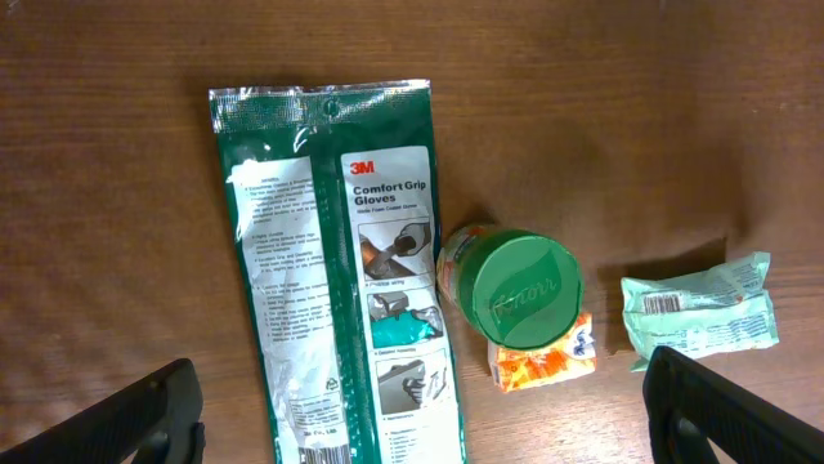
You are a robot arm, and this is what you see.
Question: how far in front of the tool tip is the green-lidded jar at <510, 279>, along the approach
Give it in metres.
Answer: approximately 0.121 m

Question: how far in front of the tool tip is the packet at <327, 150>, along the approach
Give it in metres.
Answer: approximately 0.197 m

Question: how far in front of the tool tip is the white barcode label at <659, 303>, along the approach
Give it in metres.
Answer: approximately 0.181 m

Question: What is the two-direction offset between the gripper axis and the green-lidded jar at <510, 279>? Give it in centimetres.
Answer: 5.3 cm right / 4.9 cm down

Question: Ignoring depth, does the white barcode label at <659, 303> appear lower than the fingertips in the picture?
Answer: no

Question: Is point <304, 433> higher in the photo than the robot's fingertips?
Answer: no

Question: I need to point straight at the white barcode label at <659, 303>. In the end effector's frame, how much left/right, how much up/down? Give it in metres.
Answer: 0.182 m right / 0.109 m down

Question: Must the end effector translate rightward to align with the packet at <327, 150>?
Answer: no

